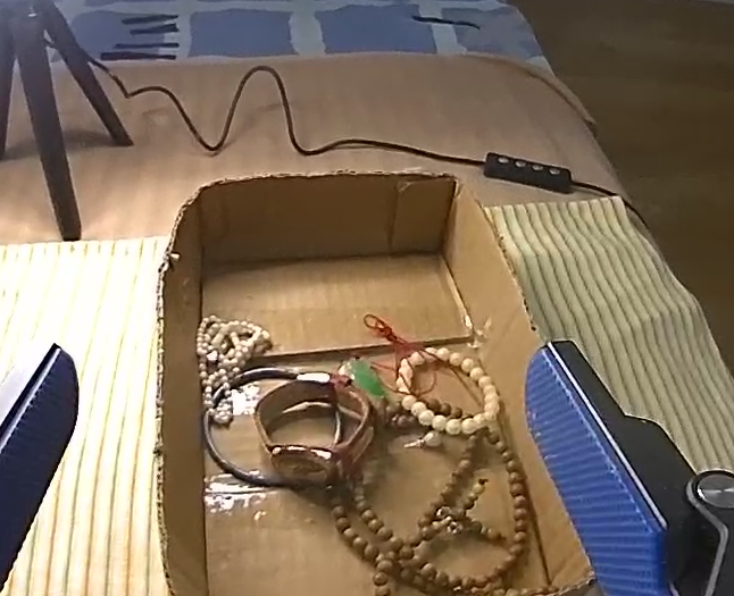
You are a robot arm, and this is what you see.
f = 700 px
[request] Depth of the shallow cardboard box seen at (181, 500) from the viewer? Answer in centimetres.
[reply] The shallow cardboard box seen at (181, 500) sits about 28.7 cm away.
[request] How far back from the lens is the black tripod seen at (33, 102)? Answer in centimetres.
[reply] Depth: 41.3 cm.
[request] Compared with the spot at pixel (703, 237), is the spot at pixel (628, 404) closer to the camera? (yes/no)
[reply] Yes.
